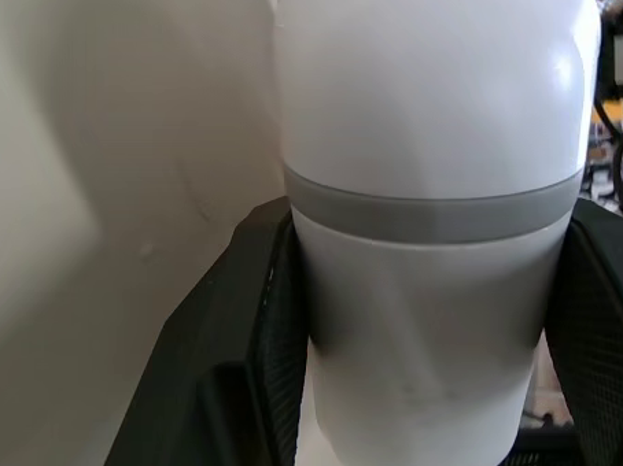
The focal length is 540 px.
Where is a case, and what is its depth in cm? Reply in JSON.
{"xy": [435, 163], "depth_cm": 6.3}
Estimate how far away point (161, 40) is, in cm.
9.0
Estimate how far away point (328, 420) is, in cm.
9.5
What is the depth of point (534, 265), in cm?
7.2
